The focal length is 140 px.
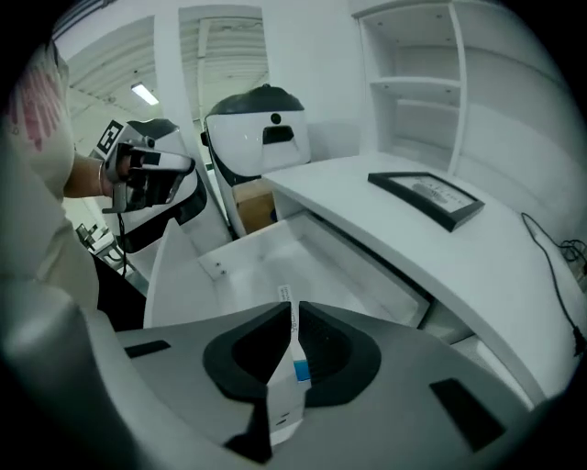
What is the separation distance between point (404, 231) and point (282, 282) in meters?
0.247

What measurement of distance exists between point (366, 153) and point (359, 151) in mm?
297

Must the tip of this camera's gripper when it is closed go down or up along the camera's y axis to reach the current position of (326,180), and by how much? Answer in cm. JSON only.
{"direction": "up", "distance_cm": 14.6}

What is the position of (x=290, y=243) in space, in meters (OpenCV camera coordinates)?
(-0.007, 0.027, 0.379)

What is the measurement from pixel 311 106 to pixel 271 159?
558 millimetres

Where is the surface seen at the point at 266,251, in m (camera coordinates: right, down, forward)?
(-0.068, 0.047, 0.350)

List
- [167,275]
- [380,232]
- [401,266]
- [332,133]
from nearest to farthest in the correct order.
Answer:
[401,266], [380,232], [167,275], [332,133]

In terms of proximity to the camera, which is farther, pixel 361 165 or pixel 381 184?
pixel 361 165

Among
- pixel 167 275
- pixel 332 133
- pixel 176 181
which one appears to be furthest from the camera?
pixel 332 133

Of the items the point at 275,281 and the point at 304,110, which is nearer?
the point at 275,281

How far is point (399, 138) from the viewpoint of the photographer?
421 millimetres

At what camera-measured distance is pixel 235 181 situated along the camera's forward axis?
0.623 m

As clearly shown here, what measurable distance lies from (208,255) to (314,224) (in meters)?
0.258

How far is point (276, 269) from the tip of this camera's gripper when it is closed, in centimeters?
21.9

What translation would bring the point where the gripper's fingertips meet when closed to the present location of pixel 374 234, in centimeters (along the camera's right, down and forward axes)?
(8.1, -5.2, 0.8)

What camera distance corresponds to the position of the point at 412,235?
10.8 cm

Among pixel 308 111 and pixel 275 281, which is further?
pixel 308 111

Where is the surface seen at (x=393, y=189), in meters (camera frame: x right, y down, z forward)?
(0.144, -0.063, 0.167)

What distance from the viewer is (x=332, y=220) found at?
154 mm

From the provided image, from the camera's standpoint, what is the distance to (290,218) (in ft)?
1.178

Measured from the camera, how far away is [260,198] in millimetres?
416

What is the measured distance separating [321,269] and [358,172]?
0.741ft

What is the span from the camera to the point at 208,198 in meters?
0.653

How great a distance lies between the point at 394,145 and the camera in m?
0.439

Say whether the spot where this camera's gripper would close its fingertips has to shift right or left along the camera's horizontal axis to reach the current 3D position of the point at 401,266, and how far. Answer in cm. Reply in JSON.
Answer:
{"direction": "right", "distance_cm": 9.6}

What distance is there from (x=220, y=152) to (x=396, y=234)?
77.2cm

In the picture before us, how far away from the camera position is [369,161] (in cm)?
33.3
